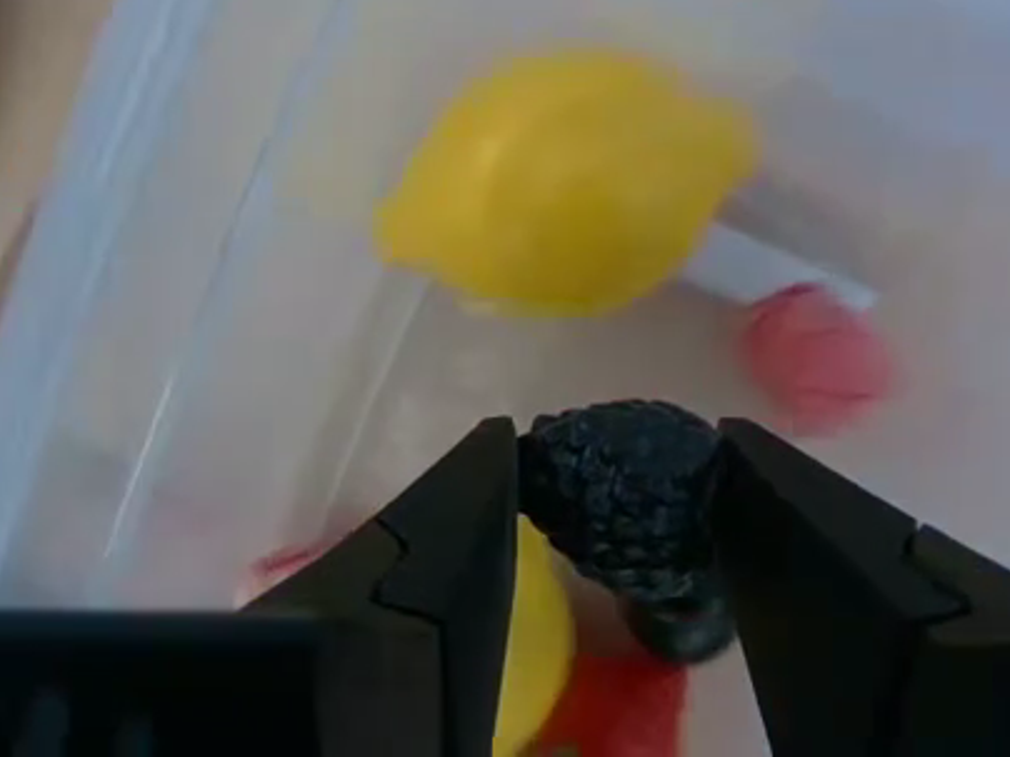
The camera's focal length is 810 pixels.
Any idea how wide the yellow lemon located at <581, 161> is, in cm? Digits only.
4.4
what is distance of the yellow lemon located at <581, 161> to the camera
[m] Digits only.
0.119
